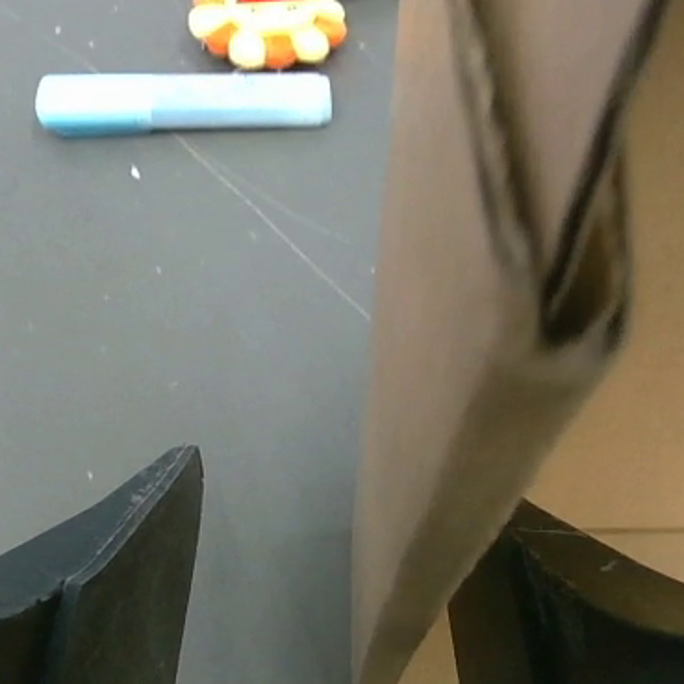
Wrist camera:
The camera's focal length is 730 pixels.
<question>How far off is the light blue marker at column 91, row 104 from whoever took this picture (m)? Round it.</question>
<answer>Roughly 0.29 metres from the viewpoint.</answer>
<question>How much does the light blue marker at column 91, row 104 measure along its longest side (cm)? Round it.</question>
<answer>It's about 12 centimetres long.</answer>
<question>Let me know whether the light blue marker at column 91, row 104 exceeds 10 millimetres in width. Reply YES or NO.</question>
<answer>YES</answer>
